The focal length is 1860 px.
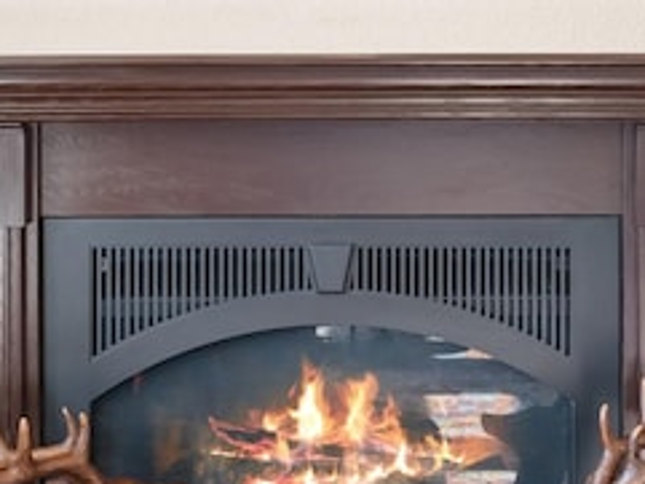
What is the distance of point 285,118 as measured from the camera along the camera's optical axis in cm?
315

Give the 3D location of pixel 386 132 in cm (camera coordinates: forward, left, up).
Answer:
(317, -11, 19)

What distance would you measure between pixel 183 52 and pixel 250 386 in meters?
0.59

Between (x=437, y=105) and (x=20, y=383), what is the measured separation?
850 millimetres

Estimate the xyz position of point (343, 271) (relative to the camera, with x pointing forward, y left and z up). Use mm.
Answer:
(3173, -37, -51)

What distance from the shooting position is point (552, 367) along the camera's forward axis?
318 cm

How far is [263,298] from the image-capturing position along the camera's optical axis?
3.18 m

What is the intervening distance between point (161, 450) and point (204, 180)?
1.58 ft

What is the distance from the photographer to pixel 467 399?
3235 millimetres

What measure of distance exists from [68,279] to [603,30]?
102cm

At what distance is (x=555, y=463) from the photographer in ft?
10.6

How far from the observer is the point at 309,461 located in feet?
10.7

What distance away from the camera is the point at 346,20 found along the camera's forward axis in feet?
10.6

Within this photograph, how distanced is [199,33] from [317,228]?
40 cm

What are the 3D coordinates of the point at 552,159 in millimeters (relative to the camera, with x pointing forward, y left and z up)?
(3164, -391, 140)

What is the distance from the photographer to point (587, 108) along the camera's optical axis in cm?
309

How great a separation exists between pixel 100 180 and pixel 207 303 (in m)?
0.28

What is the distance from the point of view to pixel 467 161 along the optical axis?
3.17m
